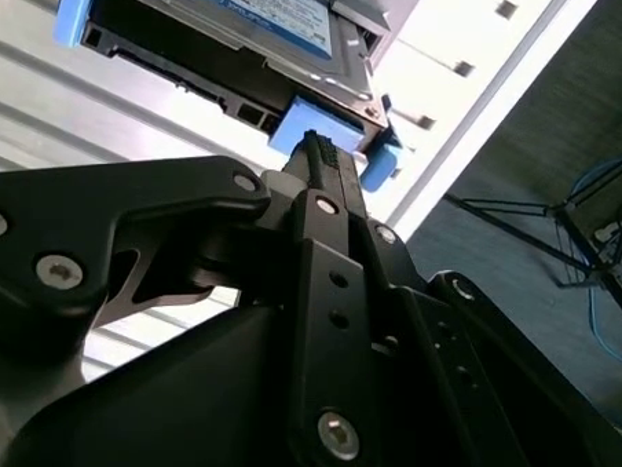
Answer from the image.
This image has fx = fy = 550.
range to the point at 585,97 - 119.7 cm
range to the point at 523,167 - 129.6 cm
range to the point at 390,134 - 18.5 cm
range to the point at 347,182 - 14.0 cm
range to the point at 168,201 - 9.5 cm
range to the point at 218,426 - 6.7 cm
